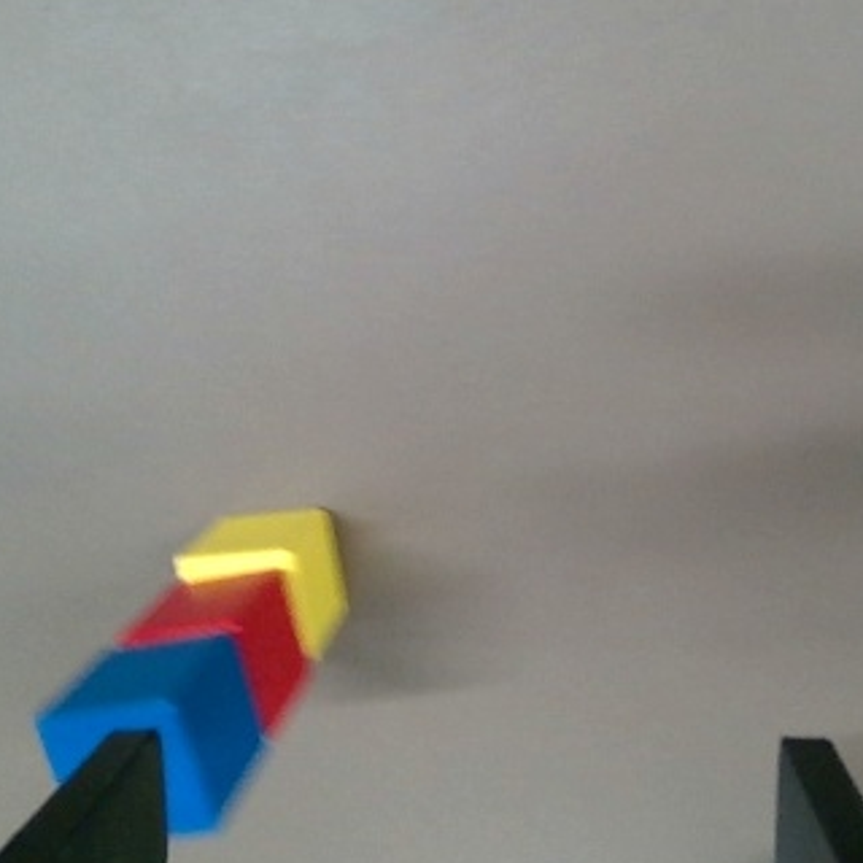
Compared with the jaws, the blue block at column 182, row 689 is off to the left.
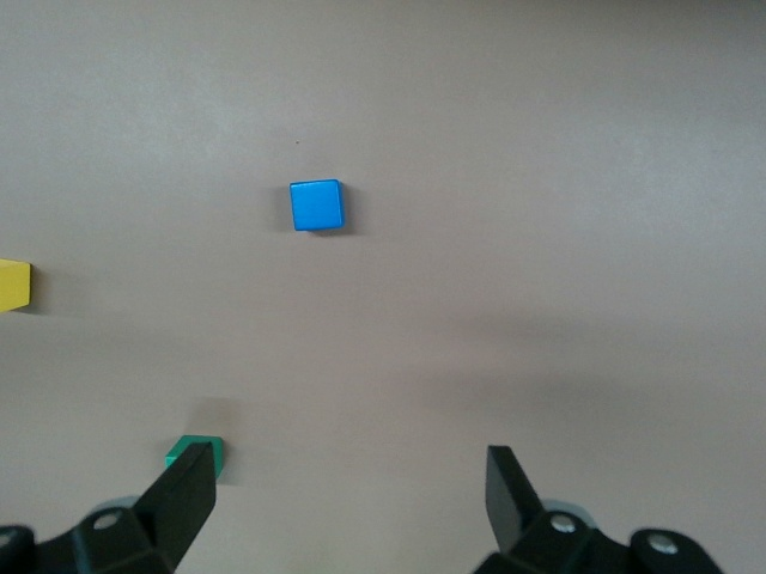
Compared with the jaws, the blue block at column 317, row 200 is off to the left.
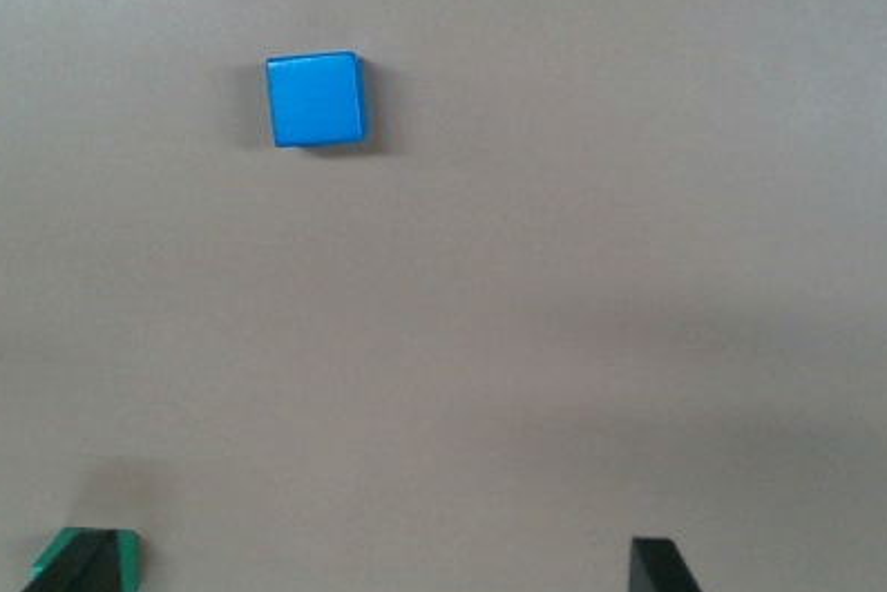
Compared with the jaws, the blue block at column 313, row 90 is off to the left.
